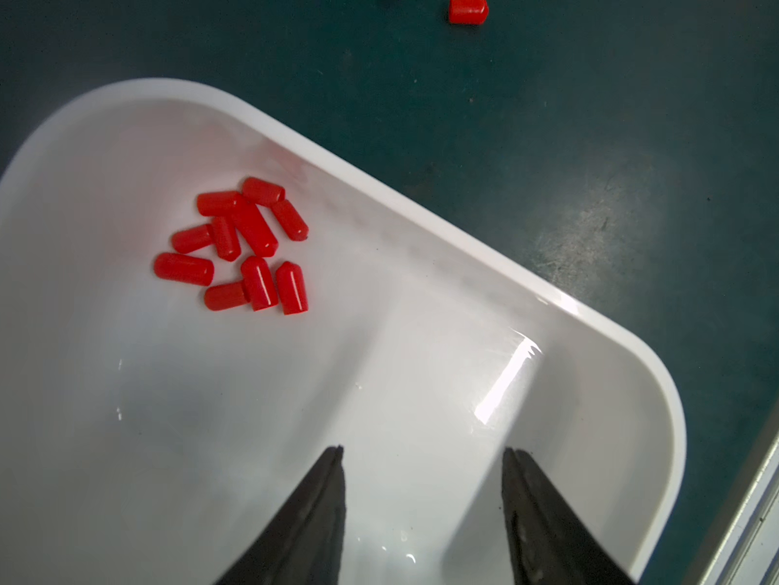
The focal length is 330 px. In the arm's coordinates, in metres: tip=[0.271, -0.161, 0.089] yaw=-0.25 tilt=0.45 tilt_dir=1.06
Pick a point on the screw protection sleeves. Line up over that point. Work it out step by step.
Screw protection sleeves: at (225, 239)
Spot straight below the gripper: (410, 383)
Error right in the picture ~ -0.087 m
Error up in the picture ~ 0.069 m
Picture right, in the arm's axes = (cos(yaw), sin(yaw)) = (cos(-0.25), sin(-0.25)) = (0.969, -0.247)
Picture up, in the arm's axes = (-sin(yaw), cos(yaw)) = (0.247, 0.969)
Move = error right * picture right + error up * picture up = -0.087 * (0.969, -0.247) + 0.069 * (0.247, 0.969) = (-0.067, 0.088) m
Target = tip + move = (0.271, -0.161) + (-0.067, 0.088) = (0.204, -0.073) m
Length of the move = sqrt((-0.067)**2 + 0.088**2) = 0.111 m
Lined up to begin with (within 0.02 m)? 0.111 >= 0.02, so no
